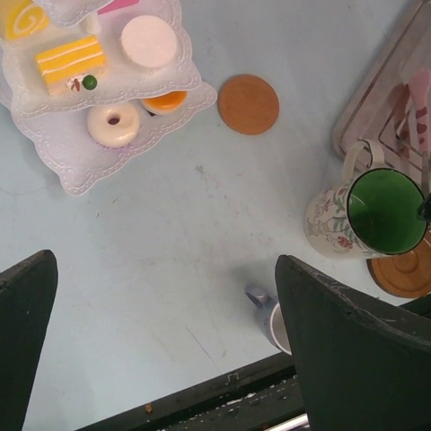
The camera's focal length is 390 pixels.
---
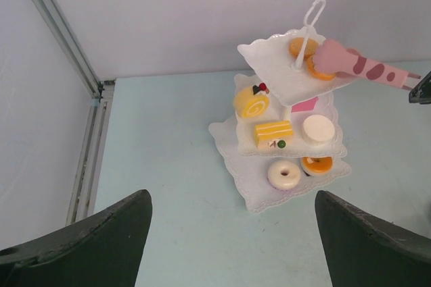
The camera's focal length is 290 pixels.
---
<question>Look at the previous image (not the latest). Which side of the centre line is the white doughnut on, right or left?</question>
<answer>Left.</answer>
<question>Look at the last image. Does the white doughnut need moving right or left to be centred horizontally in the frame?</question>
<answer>Left.</answer>
